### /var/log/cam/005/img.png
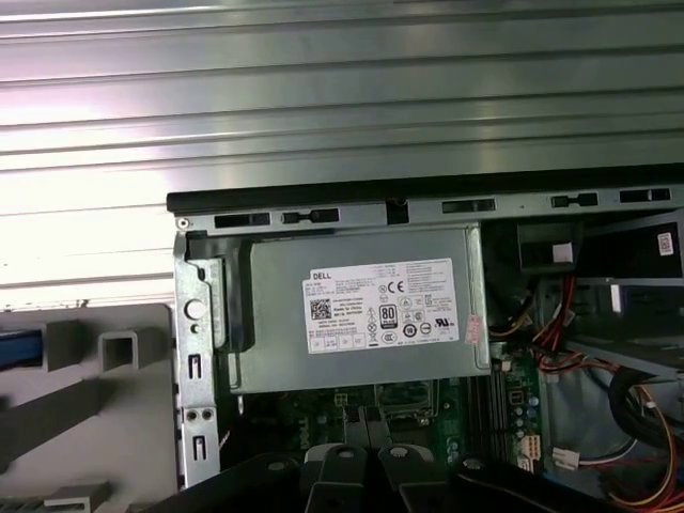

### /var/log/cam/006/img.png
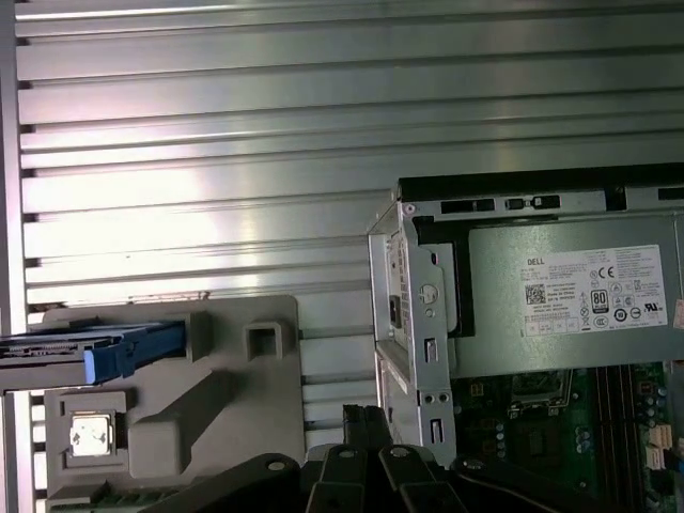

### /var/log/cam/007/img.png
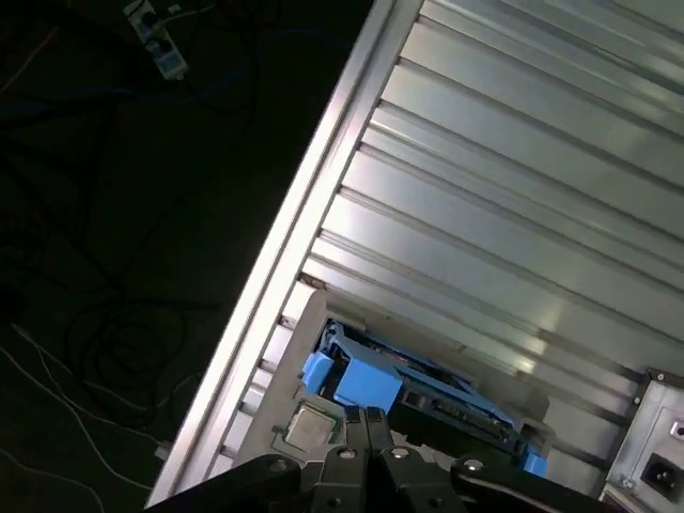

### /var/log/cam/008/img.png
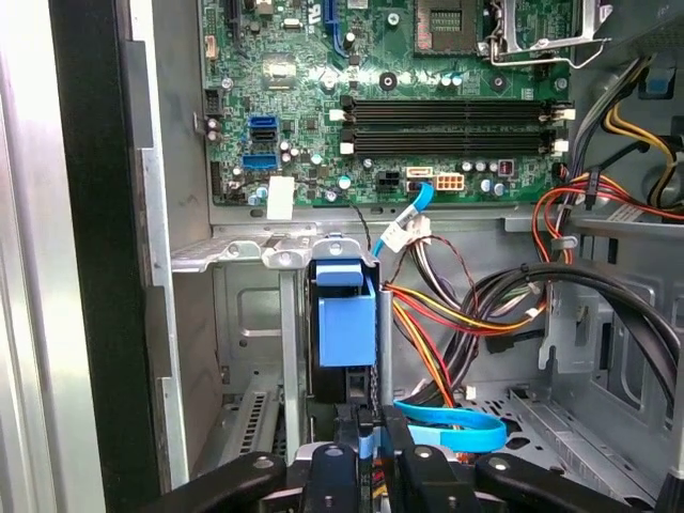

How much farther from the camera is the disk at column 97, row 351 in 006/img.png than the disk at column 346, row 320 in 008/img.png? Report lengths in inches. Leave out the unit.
2.0
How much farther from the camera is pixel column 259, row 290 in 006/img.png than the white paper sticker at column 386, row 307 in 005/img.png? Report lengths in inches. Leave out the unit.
6.2
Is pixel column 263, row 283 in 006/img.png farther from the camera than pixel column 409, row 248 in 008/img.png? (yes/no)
yes
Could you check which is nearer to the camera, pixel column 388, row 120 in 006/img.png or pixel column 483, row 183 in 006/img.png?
pixel column 483, row 183 in 006/img.png
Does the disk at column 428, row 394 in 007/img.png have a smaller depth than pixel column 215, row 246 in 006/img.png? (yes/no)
yes
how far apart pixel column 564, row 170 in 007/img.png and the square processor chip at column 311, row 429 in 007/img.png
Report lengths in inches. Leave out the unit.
11.8
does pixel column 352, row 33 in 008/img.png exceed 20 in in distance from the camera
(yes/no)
no
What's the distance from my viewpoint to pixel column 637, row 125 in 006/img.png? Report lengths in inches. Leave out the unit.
15.3
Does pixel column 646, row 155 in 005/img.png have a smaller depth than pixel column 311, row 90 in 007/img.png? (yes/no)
yes
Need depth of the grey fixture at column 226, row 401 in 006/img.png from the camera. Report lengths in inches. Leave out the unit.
14.0
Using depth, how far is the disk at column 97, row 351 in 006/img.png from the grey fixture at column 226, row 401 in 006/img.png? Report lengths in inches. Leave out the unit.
6.5
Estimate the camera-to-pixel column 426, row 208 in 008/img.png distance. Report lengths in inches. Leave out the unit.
11.9
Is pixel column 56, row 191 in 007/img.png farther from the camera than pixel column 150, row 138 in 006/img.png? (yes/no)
yes
